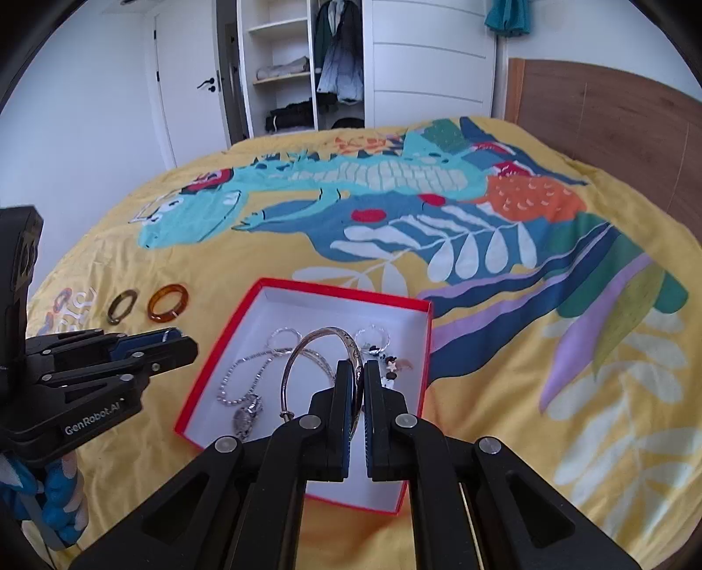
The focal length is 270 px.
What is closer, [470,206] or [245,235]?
[245,235]

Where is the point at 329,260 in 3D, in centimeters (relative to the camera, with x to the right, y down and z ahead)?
(-4.0, -5.6, 38.2)

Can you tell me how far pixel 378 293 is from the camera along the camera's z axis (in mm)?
286

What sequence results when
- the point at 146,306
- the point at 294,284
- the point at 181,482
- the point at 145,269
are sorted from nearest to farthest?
the point at 181,482 < the point at 294,284 < the point at 146,306 < the point at 145,269

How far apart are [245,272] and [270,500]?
0.369 metres

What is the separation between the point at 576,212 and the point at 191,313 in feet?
2.078

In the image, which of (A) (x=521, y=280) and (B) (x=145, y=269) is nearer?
(A) (x=521, y=280)

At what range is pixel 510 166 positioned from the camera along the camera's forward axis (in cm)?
54.6

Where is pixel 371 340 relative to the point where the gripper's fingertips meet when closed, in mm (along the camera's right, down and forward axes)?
(14, 8, 156)

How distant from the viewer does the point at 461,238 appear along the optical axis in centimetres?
40.4

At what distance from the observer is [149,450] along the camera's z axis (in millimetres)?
187

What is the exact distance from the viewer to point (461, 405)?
224mm

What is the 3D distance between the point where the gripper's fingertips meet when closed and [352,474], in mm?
128

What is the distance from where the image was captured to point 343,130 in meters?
1.041

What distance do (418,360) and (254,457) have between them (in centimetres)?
21.3

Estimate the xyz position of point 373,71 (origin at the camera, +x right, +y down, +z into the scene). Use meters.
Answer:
(0.086, -1.199, 1.046)

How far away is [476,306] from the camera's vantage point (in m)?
0.305

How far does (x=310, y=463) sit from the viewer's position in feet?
0.214

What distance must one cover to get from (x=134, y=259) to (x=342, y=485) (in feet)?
1.911

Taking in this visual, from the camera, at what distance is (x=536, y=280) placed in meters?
0.316

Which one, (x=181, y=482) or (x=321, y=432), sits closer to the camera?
(x=181, y=482)

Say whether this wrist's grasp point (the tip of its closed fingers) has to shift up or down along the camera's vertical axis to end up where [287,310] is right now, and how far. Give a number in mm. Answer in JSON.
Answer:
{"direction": "up", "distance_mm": 23}

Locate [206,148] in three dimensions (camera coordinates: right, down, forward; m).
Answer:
(-1.152, -1.153, 1.596)

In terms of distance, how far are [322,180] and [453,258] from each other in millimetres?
393

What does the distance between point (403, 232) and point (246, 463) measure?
15.53 inches

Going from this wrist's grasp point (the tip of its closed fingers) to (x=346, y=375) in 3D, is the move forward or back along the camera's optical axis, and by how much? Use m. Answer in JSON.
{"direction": "back", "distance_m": 0.024}

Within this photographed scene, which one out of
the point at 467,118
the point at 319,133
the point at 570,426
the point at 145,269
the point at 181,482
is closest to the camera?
the point at 181,482
